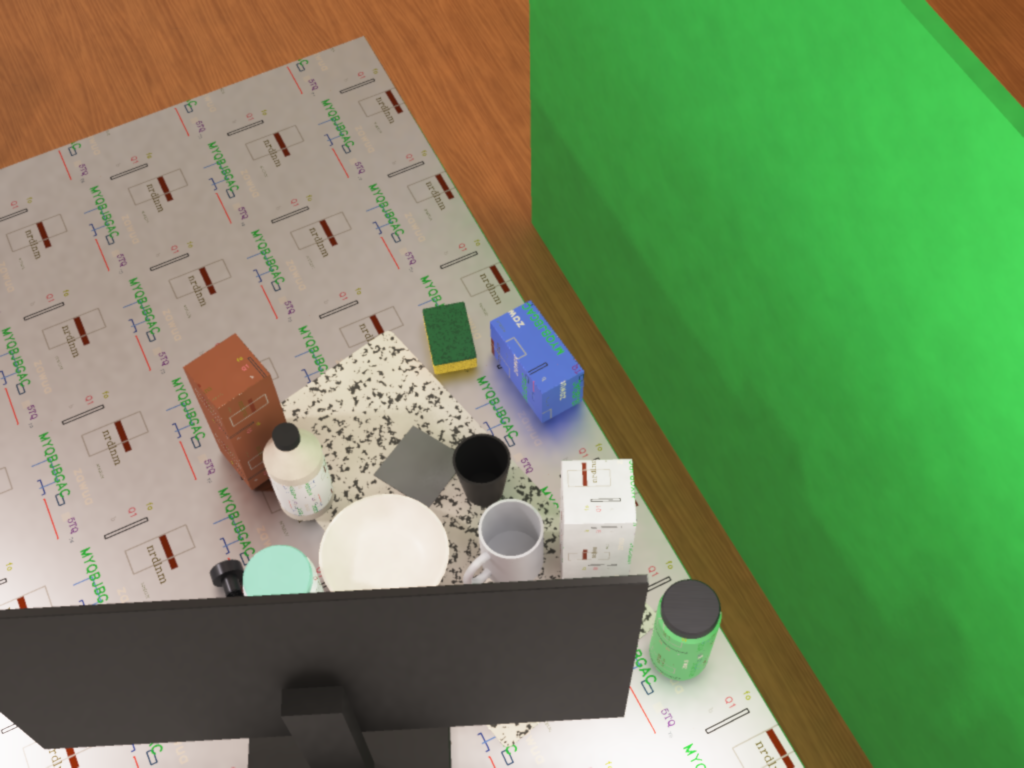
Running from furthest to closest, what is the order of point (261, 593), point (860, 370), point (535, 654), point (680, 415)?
point (680, 415) > point (860, 370) > point (261, 593) > point (535, 654)

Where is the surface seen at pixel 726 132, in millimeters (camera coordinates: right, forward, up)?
(265, 1656, 310)

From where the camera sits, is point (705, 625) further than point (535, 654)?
Yes

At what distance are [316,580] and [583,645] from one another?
0.419 m

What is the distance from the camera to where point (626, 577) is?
1044mm

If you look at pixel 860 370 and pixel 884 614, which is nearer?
pixel 860 370

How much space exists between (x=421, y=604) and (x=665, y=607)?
1.338ft

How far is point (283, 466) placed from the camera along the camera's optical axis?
1.502 m

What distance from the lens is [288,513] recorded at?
5.244ft

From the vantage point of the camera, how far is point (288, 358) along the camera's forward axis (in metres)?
1.721

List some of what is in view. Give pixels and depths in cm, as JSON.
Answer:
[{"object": "tile", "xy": [418, 467], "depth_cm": 163.4}, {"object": "box", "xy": [537, 361], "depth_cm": 162.5}]

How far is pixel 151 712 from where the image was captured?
1.260 metres

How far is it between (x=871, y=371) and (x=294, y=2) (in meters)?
1.836

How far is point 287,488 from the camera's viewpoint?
1.528m

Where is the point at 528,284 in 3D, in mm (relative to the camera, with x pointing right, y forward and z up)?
(31, 2549, 189)

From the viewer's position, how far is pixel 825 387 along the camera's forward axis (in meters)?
1.688

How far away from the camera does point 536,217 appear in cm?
257.6

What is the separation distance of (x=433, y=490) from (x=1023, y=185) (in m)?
0.767
